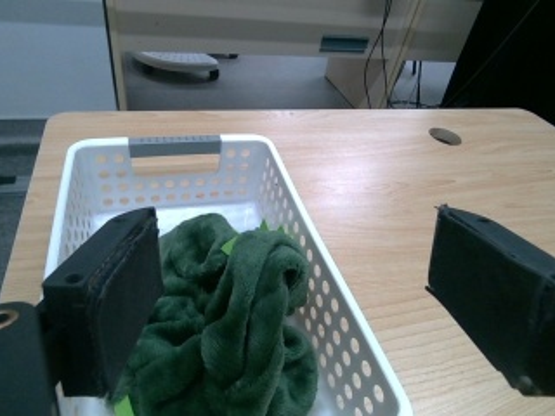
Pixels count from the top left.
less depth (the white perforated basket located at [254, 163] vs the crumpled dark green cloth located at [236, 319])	the crumpled dark green cloth
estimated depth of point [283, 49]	147 cm
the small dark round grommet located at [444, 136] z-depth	58 cm
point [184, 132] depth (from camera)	47 cm
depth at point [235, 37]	138 cm
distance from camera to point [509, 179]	51 cm
